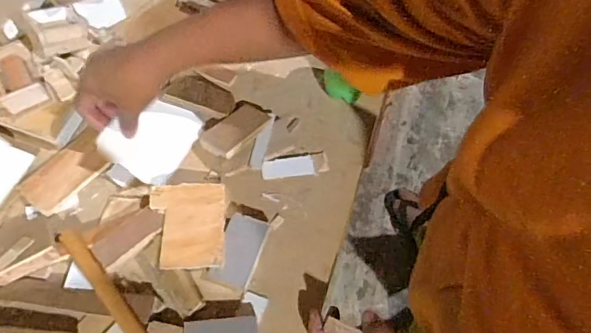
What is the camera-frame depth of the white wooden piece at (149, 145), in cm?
53.7
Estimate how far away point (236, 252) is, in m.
0.501
